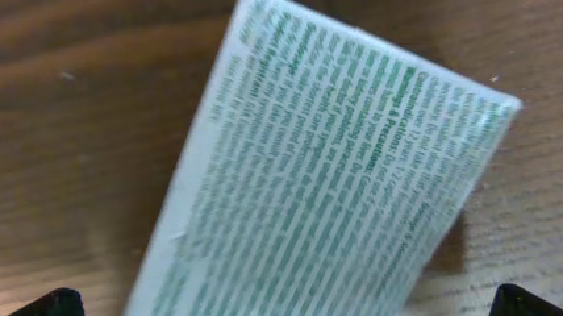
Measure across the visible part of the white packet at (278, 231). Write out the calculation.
Physical span ≈ 4.7 cm
Endpoints: (171, 183), (409, 290)
Span in pixels = √((409 - 171)² + (290 - 183)²) = 261 px
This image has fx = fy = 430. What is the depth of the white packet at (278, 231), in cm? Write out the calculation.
Depth = focal length · physical span / span in pixels = 430 · 4.7 / 261 = 7.7 cm
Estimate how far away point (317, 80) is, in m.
0.07
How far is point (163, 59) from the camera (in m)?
0.10
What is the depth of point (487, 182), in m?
0.10
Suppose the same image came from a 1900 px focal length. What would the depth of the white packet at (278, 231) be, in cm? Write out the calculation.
Depth = focal length · physical span / span in pixels = 1900 · 4.7 / 261 = 34.2 cm
